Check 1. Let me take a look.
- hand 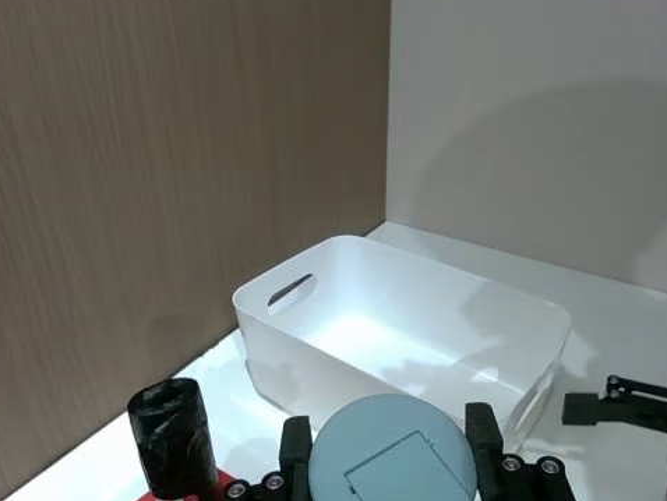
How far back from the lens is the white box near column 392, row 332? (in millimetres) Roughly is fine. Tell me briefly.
Around 679mm.
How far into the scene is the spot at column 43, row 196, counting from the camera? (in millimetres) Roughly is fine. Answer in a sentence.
I'd say 459mm.
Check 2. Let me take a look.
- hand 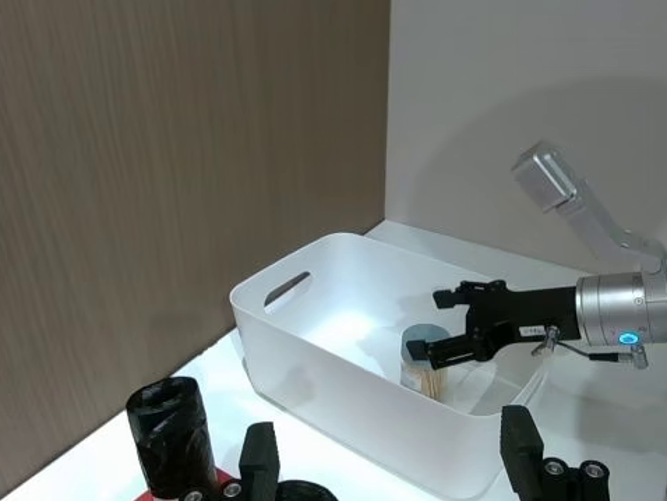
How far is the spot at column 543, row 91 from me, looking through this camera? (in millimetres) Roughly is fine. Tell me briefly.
Roughly 736mm.
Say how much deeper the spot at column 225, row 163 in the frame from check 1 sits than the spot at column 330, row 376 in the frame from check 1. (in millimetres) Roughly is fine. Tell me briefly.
About 131mm.
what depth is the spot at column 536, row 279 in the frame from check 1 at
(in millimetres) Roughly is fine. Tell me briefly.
Roughly 790mm from the viewpoint.
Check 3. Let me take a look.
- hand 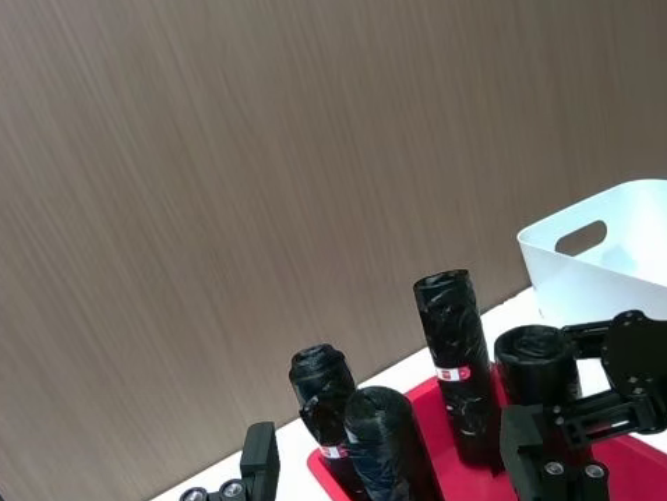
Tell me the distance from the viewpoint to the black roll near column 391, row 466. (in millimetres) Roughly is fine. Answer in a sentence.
That's 300mm.
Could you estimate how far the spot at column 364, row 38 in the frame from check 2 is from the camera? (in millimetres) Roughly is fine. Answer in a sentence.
I'd say 784mm.
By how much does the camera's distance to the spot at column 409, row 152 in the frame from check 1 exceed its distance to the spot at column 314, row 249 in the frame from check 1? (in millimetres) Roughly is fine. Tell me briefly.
247mm.
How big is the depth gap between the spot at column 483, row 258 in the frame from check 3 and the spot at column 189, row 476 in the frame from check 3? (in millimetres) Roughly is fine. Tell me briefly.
Roughly 101mm farther from the camera.
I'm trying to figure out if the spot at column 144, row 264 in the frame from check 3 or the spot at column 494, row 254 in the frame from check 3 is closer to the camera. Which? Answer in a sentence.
It's the spot at column 144, row 264 in the frame from check 3.
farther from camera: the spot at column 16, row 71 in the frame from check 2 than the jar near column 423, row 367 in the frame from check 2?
No.
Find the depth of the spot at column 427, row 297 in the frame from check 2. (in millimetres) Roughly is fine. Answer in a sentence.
It's about 631mm away.
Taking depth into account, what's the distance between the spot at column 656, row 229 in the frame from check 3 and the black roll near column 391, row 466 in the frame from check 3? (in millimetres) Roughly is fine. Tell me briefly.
Roughly 500mm in a straight line.
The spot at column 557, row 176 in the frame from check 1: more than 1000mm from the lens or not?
No.
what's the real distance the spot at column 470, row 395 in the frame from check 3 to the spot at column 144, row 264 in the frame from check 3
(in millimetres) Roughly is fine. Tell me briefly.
~318mm
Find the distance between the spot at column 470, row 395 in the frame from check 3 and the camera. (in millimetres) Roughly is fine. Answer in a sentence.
I'd estimate 431mm.
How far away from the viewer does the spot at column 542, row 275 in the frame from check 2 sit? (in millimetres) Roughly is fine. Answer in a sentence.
I'd estimate 798mm.
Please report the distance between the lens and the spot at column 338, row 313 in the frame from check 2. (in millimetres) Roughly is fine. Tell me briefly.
702mm or so.
